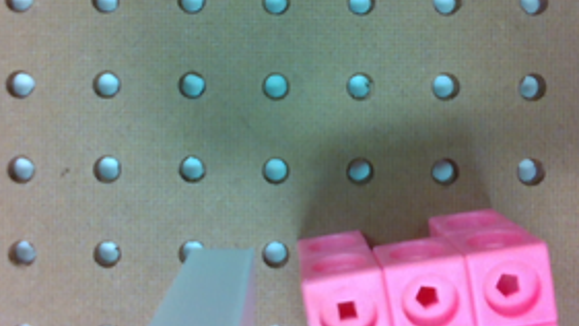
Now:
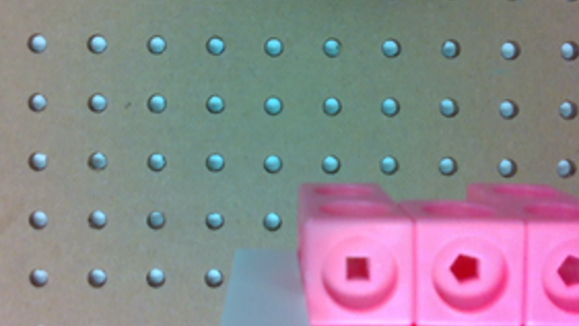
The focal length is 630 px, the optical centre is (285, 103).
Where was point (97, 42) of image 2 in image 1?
[21, 82]
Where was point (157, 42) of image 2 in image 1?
[108, 80]
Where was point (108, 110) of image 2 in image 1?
[37, 179]
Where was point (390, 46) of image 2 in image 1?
[444, 83]
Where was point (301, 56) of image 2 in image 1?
[316, 99]
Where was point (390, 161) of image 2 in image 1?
hidden
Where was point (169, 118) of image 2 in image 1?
[126, 190]
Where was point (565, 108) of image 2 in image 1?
out of view
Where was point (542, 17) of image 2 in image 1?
out of view
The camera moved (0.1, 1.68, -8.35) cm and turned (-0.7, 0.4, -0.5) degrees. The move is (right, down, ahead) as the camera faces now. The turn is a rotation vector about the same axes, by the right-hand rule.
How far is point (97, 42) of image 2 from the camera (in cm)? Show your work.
Same point in image 1: (21, 82)
Lens distortion: small
Without the rotation = (21, 82) rotated by (0.7, -0.4, 0.5) degrees = (16, 72)
Shift in x = 16 - 97 = -81 px
Pixels from centre = 16 - 285 = -269 px
Depth = (focal length · move right - pixels from centre · move ahead) / shift = (630 · 0.1 - (-269) · (-8.35)) / (-81) = (63 - 2246.15) / (-81) = -2183.15 / (-81) = 27.0 cm
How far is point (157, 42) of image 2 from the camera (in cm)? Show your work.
Same point in image 1: (108, 80)
Lens distortion: small
Without the rotation = (108, 80) rotated by (0.7, -0.4, 0.5) degrees = (103, 71)
Shift in x = 103 - 157 = -54 px
Pixels from centre = 103 - 285 = -182 px
Depth = (focal length · move right - pixels from centre · move ahead) / shift = (630 · 0.1 - (-182) · (-8.35)) / (-54) = (63 - 1519.7) / (-54) = -1456.7 / (-54) = 27.0 cm
